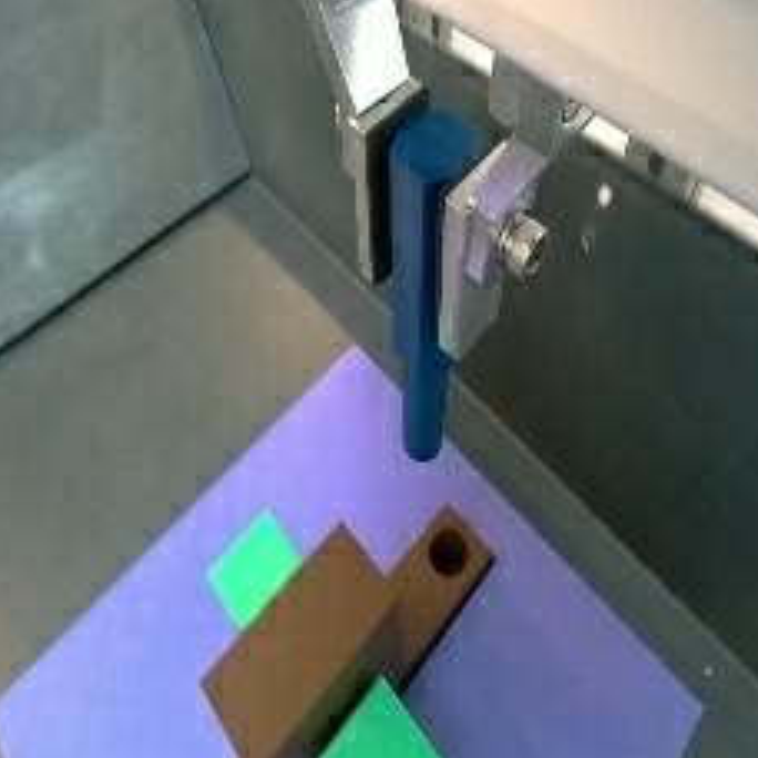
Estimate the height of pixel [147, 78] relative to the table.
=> About 0.069 metres.
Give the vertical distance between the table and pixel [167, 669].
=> About 0.054 metres.
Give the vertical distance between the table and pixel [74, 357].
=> About 0.000 metres.
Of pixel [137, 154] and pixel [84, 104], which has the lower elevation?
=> Pixel [137, 154].
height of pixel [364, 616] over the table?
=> About 0.132 metres.
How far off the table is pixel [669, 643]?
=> About 0.000 metres.
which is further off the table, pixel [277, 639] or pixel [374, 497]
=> Pixel [277, 639].
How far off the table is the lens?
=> About 0.301 metres.
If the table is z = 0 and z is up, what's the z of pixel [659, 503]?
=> About 0.033 metres.
